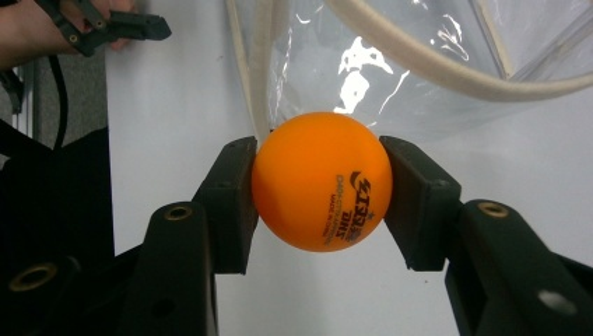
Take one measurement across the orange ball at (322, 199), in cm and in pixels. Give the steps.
Physical size ≈ 4.3 cm
Edges: (322, 112), (322, 251)
Apparent size = 251 - 112 = 139 px
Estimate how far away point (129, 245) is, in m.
0.298
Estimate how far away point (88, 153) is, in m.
0.444
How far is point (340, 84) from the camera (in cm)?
30.2
